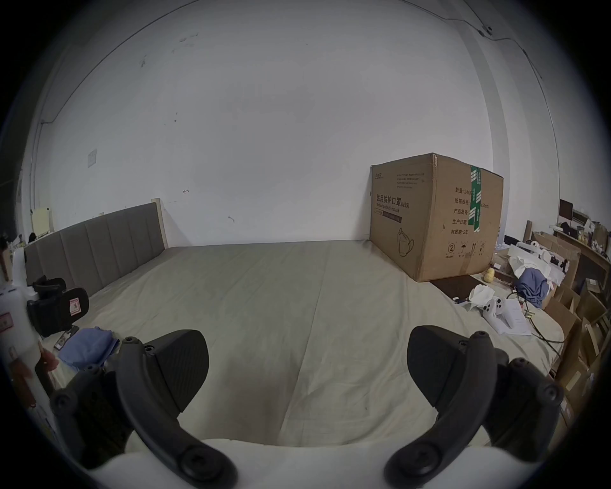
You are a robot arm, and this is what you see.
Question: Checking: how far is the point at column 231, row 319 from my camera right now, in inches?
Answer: Approximately 18.0 inches

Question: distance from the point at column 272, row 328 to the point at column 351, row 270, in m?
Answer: Approximately 0.432 metres

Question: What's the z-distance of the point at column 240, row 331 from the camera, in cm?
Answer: Approximately 41.7 centimetres

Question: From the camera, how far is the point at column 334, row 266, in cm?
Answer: Approximately 78.7 centimetres

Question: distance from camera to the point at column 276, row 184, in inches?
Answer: Approximately 42.3 inches

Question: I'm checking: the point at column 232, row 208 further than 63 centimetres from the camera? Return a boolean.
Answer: True

